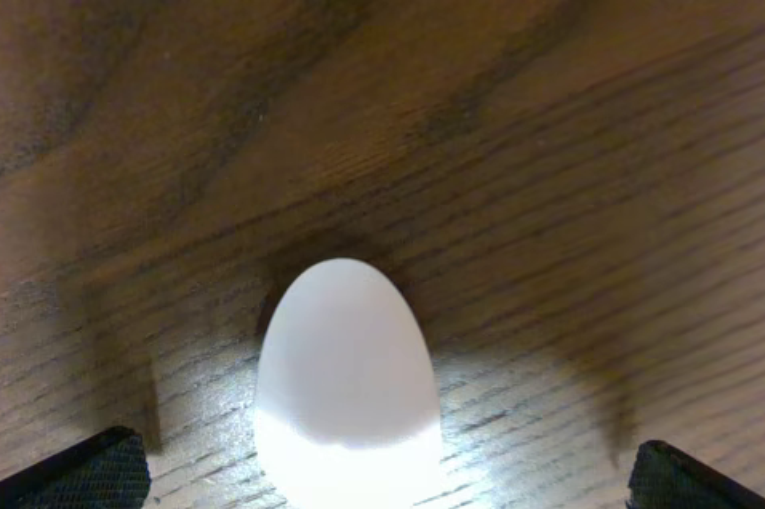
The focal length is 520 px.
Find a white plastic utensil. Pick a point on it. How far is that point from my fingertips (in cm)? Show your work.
Where the fingertips would meet: pixel (383, 476), depth ~ 9.5 cm
White plastic utensil: pixel (348, 434), depth ~ 9.4 cm
Forward = object depth - fingertip depth = 9.4 - 9.5 = -0.1 cm
Right of the fingertips ~ -0.6 cm
Down from the fingertips ~ -0.8 cm
Total distance = sqrt(forward**2 + right**2 + down**2) = sqrt((-0.1)**2 + (-0.6)**2 + (-0.8)**2) = 1.0 cm
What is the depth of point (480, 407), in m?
0.10
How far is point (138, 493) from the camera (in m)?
0.10
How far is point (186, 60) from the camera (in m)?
0.08
